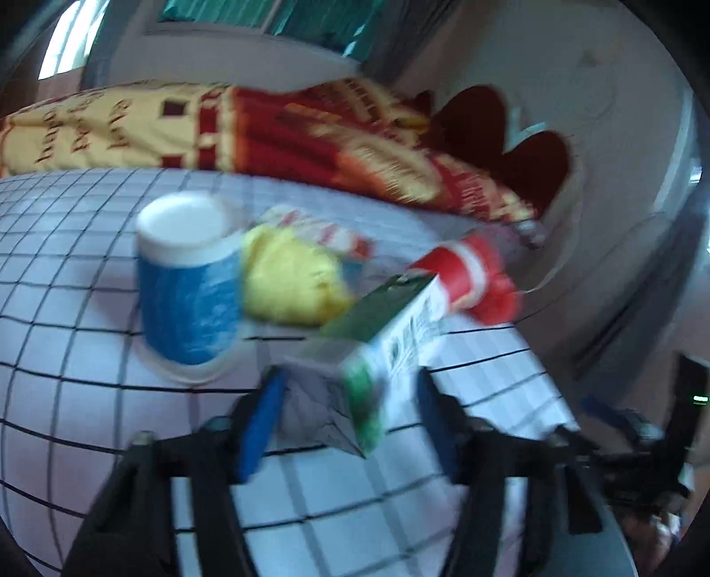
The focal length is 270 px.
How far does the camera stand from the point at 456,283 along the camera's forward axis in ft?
0.760

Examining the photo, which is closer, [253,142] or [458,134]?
[253,142]

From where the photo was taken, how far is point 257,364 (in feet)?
0.511

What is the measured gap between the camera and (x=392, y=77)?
55.91 inches

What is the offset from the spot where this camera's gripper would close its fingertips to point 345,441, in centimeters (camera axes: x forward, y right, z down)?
(-3.1, 0.0, 2.1)

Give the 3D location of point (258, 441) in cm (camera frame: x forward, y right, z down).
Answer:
(7.9, -3.0, 4.7)

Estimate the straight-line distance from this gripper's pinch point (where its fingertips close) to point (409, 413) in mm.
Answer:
70

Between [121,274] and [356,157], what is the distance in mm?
415

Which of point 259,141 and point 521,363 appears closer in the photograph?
point 521,363

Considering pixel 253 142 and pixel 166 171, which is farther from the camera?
pixel 253 142

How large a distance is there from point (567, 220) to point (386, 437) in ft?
3.734

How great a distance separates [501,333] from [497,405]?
124mm

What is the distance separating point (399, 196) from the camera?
1.640 feet

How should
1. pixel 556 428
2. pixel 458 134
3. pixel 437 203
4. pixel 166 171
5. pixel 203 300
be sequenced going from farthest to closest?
pixel 458 134 > pixel 437 203 > pixel 166 171 > pixel 556 428 > pixel 203 300

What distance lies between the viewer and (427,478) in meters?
0.135

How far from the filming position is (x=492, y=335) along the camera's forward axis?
283mm

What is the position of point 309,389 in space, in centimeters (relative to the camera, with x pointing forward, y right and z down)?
(9.9, -1.5, 3.3)

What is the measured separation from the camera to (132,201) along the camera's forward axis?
0.714 ft

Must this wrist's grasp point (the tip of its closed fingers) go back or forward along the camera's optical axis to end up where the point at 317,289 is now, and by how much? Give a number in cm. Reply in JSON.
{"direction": "forward", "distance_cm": 4.3}

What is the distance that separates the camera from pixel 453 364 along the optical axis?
0.728 feet

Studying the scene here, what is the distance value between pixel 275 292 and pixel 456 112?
1.650m

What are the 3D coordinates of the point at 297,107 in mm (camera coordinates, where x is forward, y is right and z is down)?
(624, -144, -562)

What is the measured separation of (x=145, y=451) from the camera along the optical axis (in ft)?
0.179

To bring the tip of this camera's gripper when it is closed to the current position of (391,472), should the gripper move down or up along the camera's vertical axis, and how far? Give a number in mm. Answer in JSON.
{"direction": "down", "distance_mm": 63}

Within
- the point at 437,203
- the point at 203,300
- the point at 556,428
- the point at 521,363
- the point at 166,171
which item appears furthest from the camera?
the point at 437,203

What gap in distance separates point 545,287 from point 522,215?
13.78 inches

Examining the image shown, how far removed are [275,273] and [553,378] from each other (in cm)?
112.6
